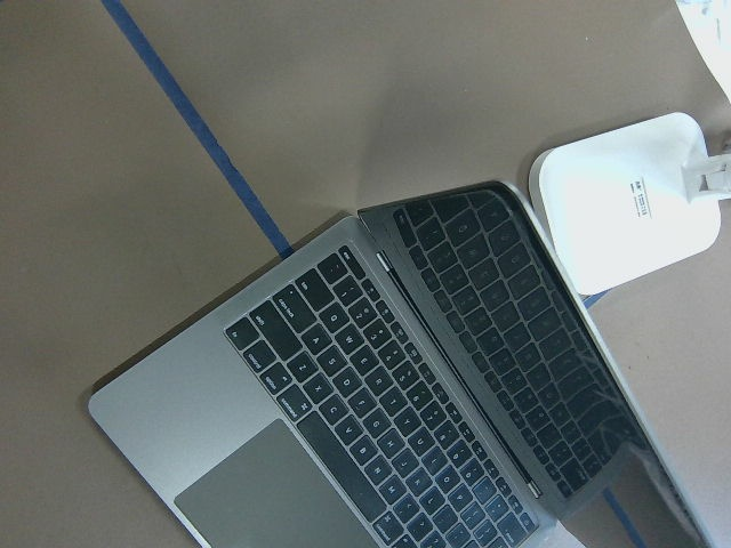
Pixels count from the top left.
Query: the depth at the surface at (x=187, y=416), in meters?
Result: roughly 0.349 m
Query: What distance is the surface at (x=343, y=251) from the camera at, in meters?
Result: roughly 0.374 m
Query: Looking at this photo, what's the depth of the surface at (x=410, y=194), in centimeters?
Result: roughly 39.3 cm
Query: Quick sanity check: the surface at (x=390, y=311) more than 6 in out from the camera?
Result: yes
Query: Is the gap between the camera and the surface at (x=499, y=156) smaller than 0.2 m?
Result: no
